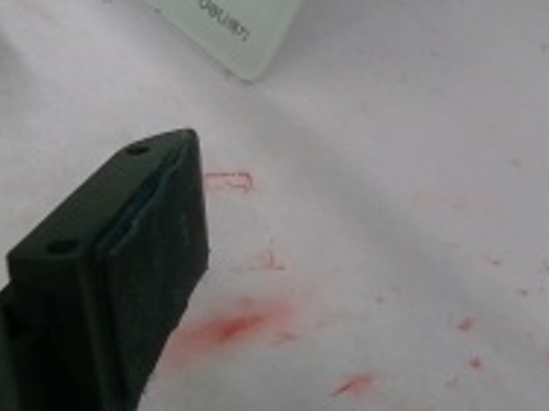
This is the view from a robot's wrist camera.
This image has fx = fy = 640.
what depth is the surface at 324,148 at
[centimeters]

approx. 20.0cm

what depth is the surface at 66,27 at
[centimeters]

approx. 20.8cm

what depth is the surface at 110,362 at
[centimeters]

approx. 7.5cm

what depth is the surface at 36,71 at
[centimeters]

approx. 19.4cm

what depth is the surface at 33,224 at
[centimeters]

approx. 16.5cm

what depth is the surface at 468,315 at
[centimeters]

approx. 17.3cm

Between the surface at 66,27 and the surface at 110,362, what's the distance, in centimeters?

approx. 15.9cm

